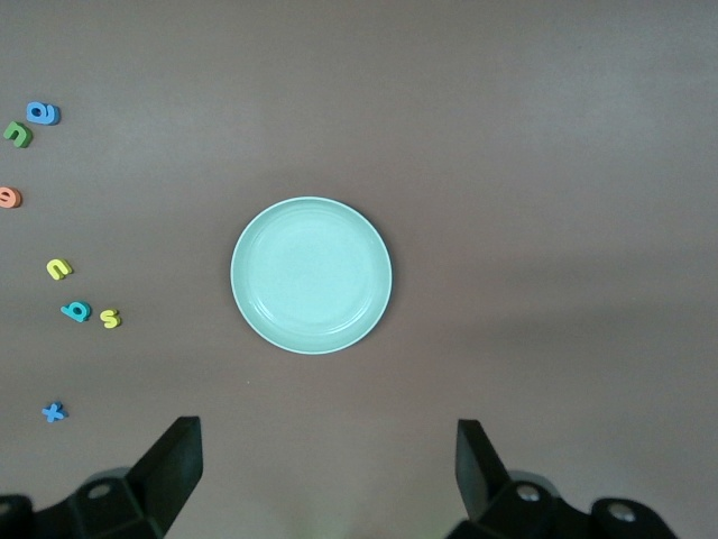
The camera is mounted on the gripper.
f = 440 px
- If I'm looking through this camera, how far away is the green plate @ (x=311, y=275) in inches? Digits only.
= 21.8
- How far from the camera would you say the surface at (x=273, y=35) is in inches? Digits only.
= 19.7
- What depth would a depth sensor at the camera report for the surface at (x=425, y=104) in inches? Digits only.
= 20.2
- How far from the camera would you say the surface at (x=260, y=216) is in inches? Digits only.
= 20.4
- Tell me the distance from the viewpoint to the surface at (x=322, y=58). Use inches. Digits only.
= 19.9
